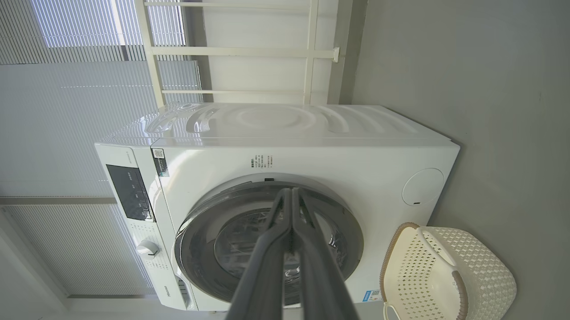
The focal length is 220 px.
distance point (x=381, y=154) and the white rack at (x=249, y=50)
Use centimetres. ~84.4 cm
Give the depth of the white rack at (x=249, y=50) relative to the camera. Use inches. ~40.4 in
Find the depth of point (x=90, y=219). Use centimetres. ~152.5 cm
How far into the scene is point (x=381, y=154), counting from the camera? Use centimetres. ~45.0 cm
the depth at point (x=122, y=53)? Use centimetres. ~108.1 cm
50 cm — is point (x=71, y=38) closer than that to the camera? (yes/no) No
